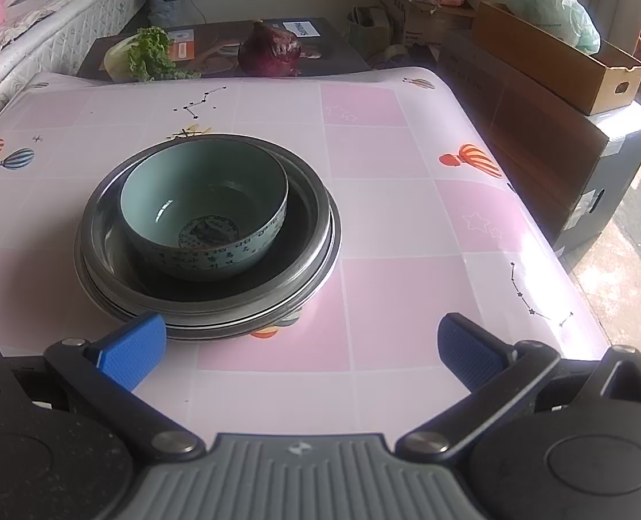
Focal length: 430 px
How far from the camera would you say point (127, 207) is? Measure in centimeters. The camera is 26.9 centimeters from point (127, 207).
Is distance camera to the pink checked table near (409, 211) smaller than 20 centimeters? True or false? False
50 centimeters — is the teal bowl near (206, 211) closer than that to the camera? True or false? True
Is the dark deep plate near (312, 234) further away from the camera than the lettuce near (145, 54)? True or false? False
I'd like the distance from the camera to the red onion near (272, 51). Measure in centimeters. Estimated at 60.5 centimeters.
What's the z-distance of the wider grey plate near (94, 280) from the camera? Measure in centimeters. The camera is 25.4 centimeters from the wider grey plate near (94, 280).
